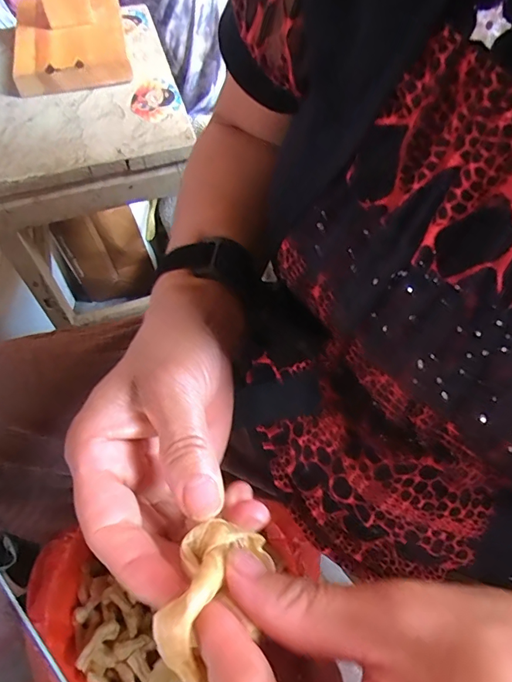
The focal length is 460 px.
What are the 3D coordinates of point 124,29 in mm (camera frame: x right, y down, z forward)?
(-180, -427, 630)

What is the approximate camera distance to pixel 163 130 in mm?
531

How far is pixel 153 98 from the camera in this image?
568mm

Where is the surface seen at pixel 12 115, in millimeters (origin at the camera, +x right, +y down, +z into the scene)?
(-295, -272, 549)

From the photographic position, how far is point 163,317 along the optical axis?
0.225 m

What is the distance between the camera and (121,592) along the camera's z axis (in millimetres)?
480

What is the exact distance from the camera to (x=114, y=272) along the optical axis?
88.7cm

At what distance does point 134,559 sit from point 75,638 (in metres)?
0.422

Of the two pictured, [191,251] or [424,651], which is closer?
[424,651]

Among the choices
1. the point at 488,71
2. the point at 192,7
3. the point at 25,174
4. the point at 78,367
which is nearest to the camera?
the point at 488,71

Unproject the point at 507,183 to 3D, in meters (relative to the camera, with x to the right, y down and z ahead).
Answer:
(0.089, -0.056, 0.168)

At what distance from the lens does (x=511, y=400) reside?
0.176 metres

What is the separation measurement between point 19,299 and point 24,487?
1.575 feet

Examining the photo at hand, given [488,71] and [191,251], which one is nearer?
[488,71]

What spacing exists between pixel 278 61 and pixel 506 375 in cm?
20.4

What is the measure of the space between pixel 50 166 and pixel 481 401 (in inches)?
19.18

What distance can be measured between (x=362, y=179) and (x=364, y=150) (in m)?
0.011

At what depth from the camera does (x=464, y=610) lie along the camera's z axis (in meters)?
0.119

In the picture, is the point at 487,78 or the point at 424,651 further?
the point at 487,78

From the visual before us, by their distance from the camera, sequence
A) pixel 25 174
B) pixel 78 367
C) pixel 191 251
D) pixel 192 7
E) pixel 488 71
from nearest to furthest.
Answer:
pixel 488 71 < pixel 191 251 < pixel 78 367 < pixel 25 174 < pixel 192 7

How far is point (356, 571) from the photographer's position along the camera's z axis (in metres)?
0.355

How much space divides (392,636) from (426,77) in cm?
18.1

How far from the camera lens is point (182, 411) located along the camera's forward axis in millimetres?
182
